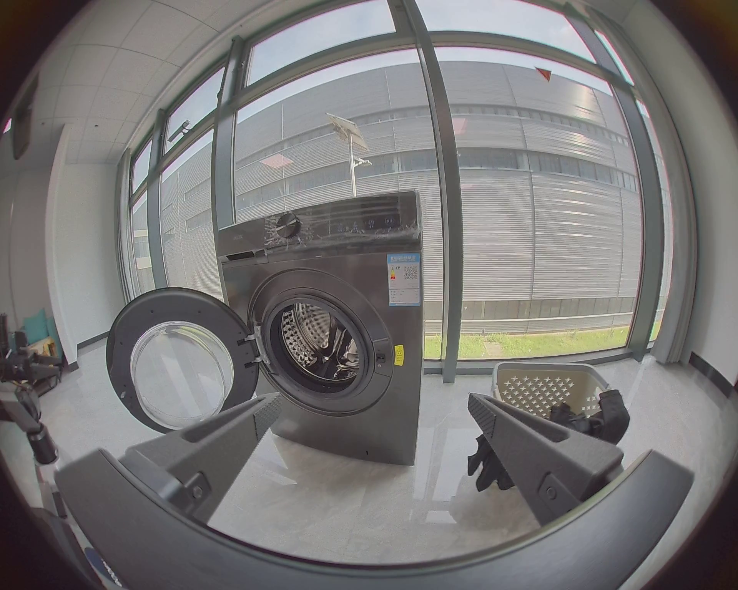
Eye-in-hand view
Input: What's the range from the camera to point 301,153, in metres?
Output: About 1.028 m.
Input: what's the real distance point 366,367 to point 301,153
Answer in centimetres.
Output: About 124.6 cm.
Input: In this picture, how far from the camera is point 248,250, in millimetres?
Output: About 473 mm.
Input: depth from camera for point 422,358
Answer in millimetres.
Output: About 447 mm.
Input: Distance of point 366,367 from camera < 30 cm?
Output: No.
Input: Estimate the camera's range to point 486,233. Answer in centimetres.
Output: About 90.9 cm.
